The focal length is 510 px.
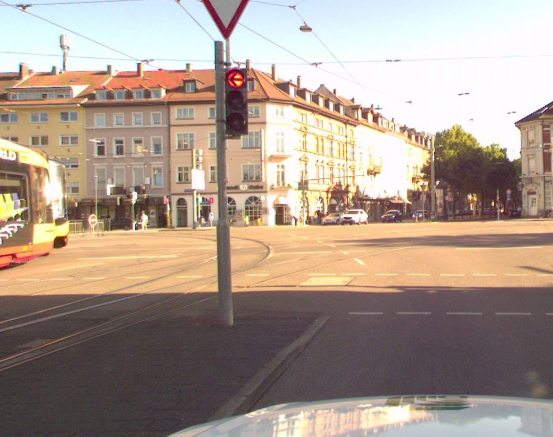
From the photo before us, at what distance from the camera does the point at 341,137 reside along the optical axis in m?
72.4

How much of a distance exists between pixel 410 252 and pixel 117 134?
55.9 m

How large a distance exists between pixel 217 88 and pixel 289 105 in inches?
2188

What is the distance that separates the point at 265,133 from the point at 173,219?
1448 centimetres

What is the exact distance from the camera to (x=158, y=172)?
213 feet

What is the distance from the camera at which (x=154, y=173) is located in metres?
64.7

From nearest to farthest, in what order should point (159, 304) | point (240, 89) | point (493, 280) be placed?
point (240, 89) → point (159, 304) → point (493, 280)

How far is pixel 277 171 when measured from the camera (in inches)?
2385

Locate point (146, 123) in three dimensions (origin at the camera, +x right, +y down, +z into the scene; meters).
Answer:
(-13.85, -10.85, 64.63)

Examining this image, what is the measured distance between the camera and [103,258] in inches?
704

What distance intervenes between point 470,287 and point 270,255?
8665 mm

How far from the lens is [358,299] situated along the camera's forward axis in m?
8.04

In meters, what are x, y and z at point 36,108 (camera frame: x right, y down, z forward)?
(-25.93, -12.64, 67.85)

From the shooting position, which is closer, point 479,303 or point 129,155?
point 479,303

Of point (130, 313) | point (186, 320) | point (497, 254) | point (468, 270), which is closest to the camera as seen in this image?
point (186, 320)

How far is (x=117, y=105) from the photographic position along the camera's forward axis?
65.2 metres

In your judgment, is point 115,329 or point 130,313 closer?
point 115,329

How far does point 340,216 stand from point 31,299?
51.3 metres

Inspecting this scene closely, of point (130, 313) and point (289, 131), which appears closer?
point (130, 313)

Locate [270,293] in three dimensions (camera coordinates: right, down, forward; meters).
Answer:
(-0.01, 1.22, 8.78)

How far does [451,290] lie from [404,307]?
5.36 ft

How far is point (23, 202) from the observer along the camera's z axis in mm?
15612

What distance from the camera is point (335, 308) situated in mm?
7431
